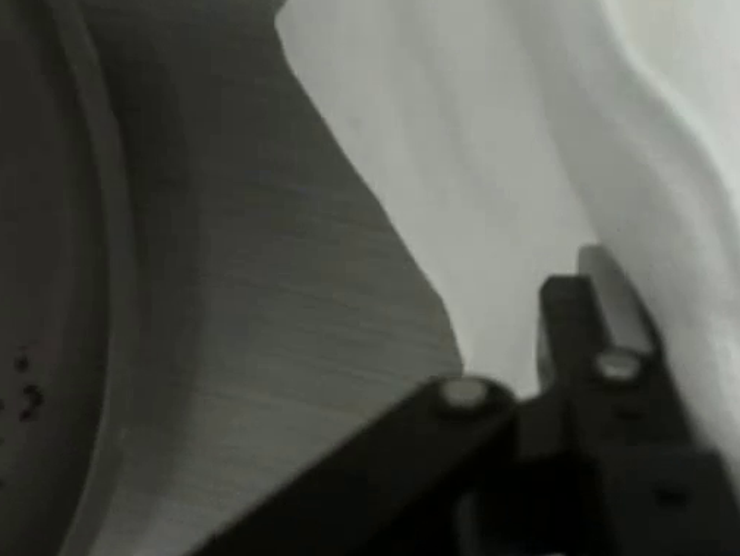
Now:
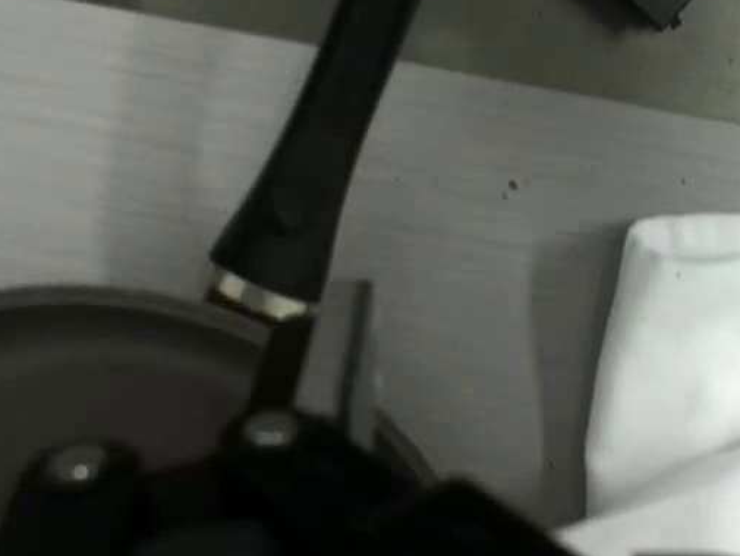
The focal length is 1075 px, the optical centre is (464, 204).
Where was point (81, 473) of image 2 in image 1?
on the gripper
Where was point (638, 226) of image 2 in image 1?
out of view
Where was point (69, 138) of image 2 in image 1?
out of view
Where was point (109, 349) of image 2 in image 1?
out of view
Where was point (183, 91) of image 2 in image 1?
out of view
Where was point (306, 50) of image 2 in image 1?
out of view
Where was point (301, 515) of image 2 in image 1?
on the gripper
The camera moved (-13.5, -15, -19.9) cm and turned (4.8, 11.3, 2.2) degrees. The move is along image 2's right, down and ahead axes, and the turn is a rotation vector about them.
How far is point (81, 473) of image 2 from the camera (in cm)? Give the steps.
In image 1: it moves with the camera, so can't triangulate
Estimated depth ~ 10.2 cm
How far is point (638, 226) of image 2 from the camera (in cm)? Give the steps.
In image 1: out of view, so can't triangulate
Estimated depth ~ 44.7 cm
